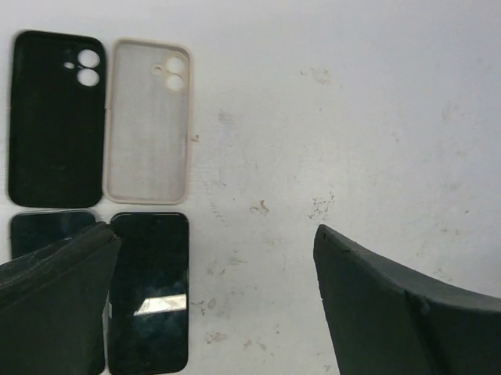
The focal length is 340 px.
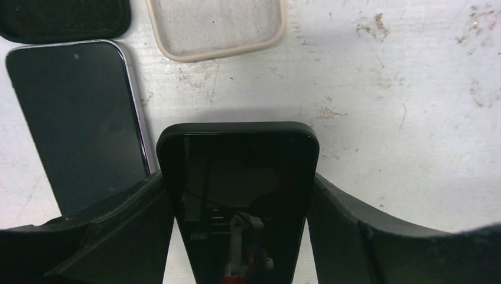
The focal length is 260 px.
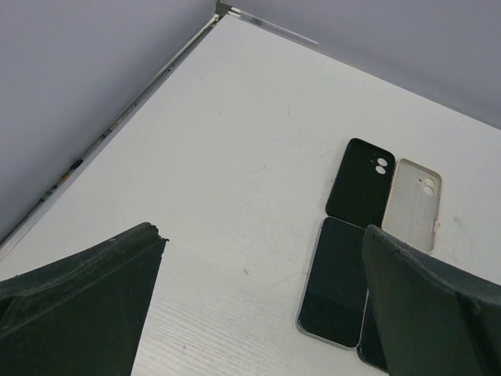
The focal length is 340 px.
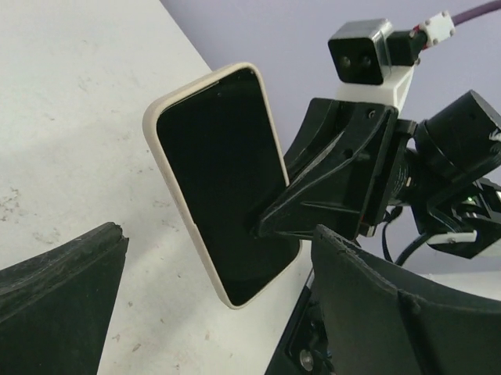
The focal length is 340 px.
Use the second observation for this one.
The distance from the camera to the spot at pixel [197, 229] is 6.0 inches.
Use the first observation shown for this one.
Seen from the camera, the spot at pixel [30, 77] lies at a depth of 10.9 inches.
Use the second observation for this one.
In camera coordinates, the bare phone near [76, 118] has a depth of 6.3 inches.
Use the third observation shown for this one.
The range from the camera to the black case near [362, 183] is 18.5 inches.
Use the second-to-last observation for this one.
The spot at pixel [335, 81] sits 23.6 inches from the camera.
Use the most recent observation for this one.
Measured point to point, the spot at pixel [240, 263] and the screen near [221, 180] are 2.4 inches apart.
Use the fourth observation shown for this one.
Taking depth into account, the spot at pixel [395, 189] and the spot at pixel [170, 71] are 19.2 inches apart.
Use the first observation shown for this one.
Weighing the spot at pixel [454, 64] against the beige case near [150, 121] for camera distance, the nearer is the beige case near [150, 121].
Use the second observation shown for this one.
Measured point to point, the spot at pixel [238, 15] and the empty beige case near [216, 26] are 0.6 inches apart.
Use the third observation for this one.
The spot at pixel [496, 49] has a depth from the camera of 21.8 inches.
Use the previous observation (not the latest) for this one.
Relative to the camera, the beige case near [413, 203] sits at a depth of 18.5 inches.
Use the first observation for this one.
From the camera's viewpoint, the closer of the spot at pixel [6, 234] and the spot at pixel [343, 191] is the spot at pixel [6, 234].
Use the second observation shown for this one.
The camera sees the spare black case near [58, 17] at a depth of 5.7 inches.
